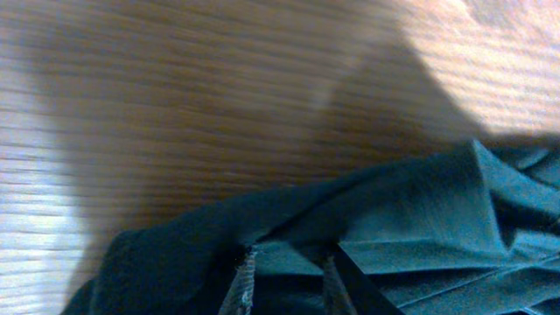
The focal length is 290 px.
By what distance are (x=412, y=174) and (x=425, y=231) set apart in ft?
0.076

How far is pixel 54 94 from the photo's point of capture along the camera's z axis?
0.225 feet

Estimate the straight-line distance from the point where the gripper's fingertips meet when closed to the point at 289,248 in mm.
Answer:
5

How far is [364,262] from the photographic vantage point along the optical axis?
0.109 metres

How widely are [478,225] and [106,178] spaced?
13.7 centimetres

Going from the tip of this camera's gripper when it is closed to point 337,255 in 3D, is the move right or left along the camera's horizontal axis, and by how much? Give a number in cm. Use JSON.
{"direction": "right", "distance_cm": 1.7}

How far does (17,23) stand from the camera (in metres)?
0.062

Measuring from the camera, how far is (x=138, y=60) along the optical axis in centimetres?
7.1

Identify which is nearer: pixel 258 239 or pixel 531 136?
pixel 258 239

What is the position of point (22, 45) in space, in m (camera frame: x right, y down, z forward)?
(-0.059, -0.025, 0.064)

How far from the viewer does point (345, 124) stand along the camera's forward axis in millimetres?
93

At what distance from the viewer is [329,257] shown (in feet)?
0.269

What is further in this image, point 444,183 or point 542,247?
point 542,247

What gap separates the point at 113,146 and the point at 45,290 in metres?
0.052

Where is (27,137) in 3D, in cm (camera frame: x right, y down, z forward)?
(-6.4, -0.5, 7.0)

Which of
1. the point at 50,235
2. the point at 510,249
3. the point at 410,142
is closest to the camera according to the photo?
the point at 50,235

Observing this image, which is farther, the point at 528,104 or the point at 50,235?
the point at 528,104

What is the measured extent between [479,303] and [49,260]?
0.585 ft

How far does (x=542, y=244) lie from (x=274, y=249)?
13.3 cm

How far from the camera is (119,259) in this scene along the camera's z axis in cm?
8.7

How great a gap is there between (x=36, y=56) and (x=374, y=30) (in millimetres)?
88

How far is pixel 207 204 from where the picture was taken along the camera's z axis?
0.090 m

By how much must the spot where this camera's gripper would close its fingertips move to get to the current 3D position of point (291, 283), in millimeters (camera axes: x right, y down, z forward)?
(4, 13, 11)

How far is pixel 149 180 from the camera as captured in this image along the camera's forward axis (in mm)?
83

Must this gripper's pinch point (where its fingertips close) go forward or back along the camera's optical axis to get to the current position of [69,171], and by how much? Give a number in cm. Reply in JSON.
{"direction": "back", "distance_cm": 1.9}

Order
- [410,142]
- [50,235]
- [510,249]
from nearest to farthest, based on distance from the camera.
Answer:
[50,235]
[410,142]
[510,249]

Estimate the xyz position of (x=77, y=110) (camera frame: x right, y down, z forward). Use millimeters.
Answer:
(-52, -12, 71)
